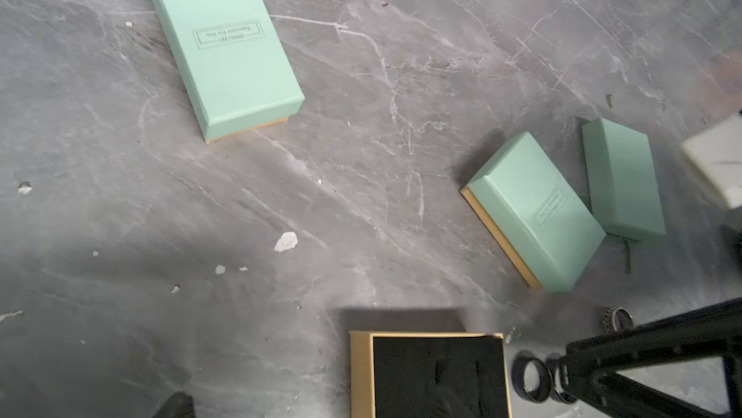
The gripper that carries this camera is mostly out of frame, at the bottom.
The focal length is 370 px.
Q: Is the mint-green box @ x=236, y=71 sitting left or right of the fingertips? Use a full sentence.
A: With the gripper as reference, the mint-green box @ x=236, y=71 sits to the left.
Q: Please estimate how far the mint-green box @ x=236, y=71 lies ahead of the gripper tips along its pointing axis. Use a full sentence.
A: Ignoring sideways offset, the mint-green box @ x=236, y=71 is ahead of the fingertips along the gripper's pointing direction by 0.121 meters.
